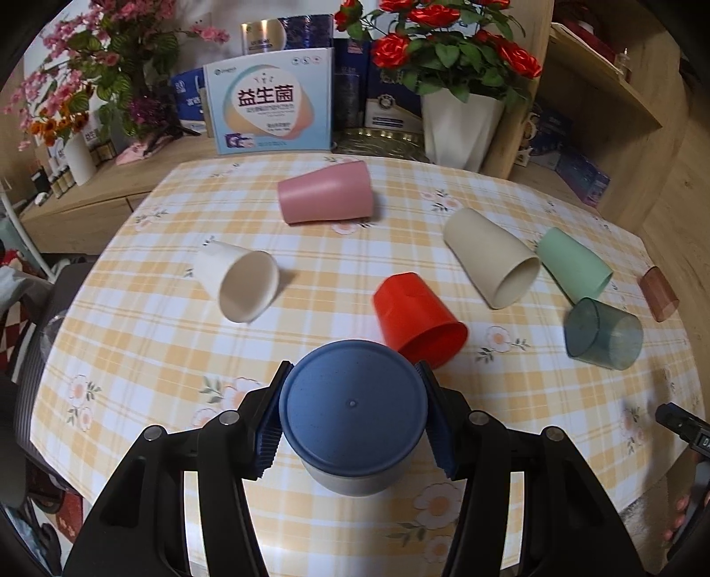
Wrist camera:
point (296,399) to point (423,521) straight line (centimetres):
15.7
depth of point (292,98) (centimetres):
44.0
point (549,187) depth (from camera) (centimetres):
55.2
